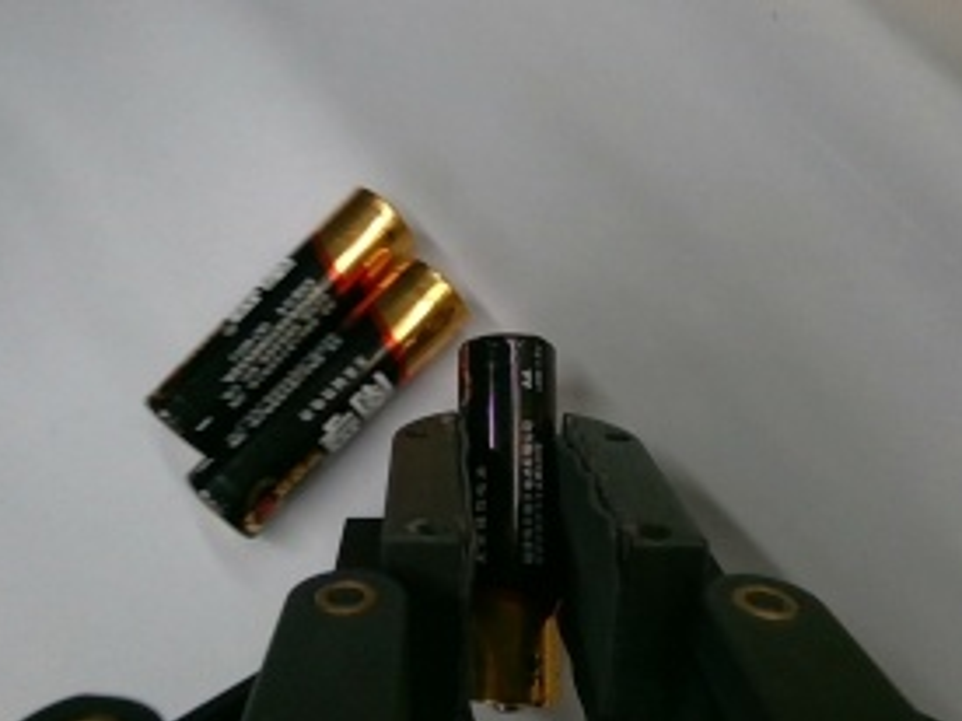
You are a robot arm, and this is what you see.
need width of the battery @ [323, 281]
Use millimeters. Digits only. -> 12
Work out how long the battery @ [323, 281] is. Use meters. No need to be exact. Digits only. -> 0.05
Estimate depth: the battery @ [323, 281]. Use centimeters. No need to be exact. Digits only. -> 12
